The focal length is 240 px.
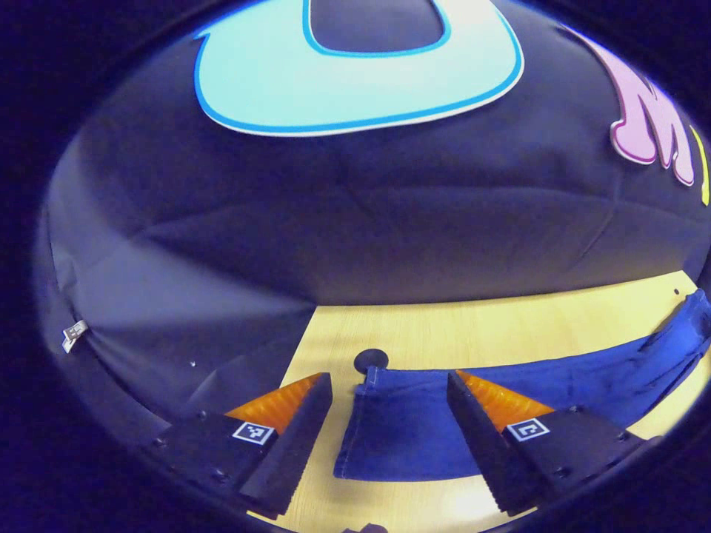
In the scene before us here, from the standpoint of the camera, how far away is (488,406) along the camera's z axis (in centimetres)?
8.6

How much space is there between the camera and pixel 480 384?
112 mm

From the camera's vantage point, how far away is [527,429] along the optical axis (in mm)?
51

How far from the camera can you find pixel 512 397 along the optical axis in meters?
0.088
